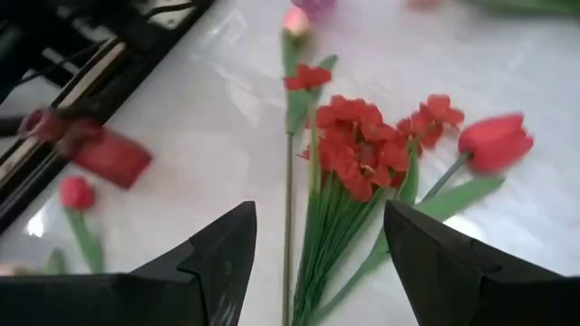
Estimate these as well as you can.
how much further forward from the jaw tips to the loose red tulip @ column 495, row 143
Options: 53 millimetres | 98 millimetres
98 millimetres
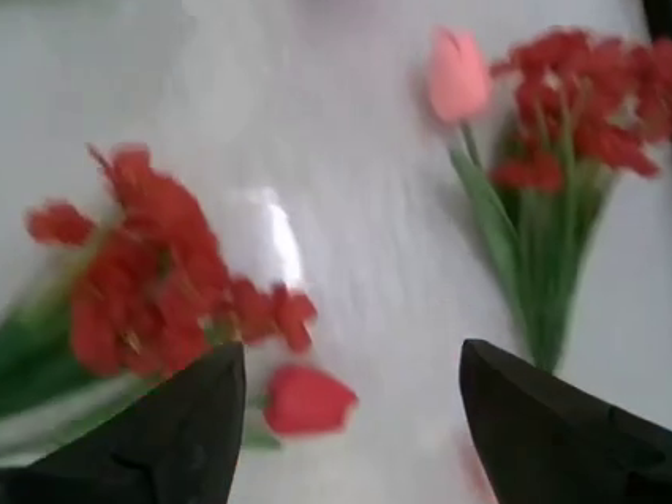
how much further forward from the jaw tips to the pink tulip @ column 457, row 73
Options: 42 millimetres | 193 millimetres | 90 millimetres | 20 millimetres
193 millimetres
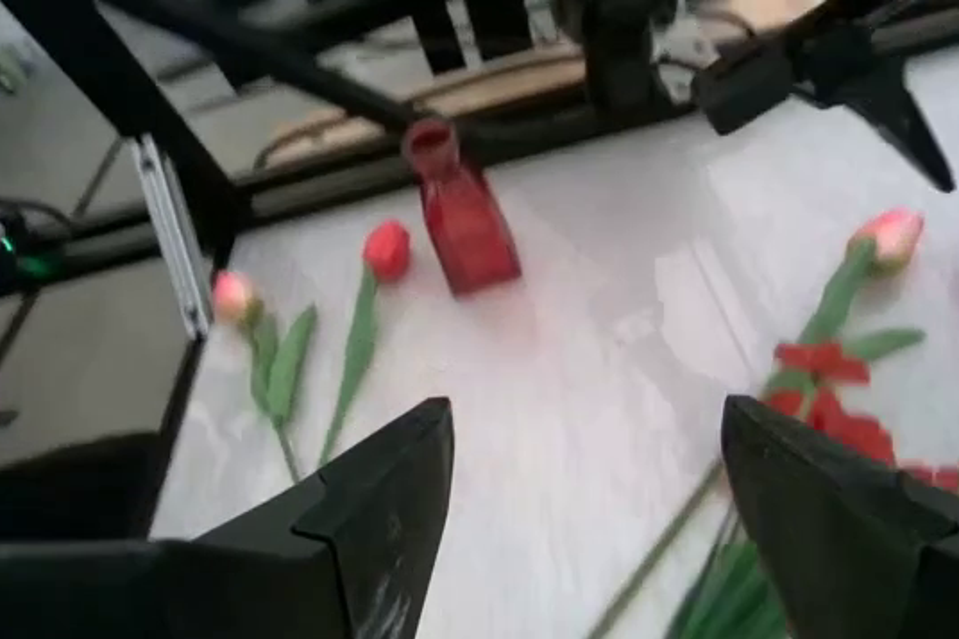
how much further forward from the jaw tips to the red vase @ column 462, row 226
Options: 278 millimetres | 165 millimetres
278 millimetres
